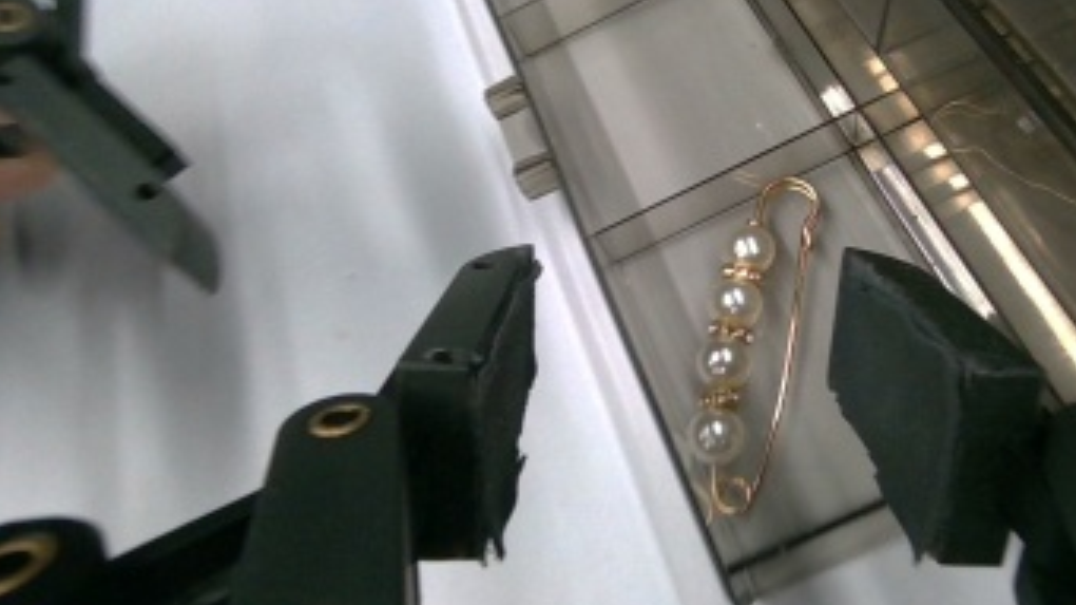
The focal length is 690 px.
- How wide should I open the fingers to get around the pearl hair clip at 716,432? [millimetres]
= 20
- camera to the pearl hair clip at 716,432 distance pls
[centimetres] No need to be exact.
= 15
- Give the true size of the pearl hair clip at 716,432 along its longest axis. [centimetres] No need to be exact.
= 8
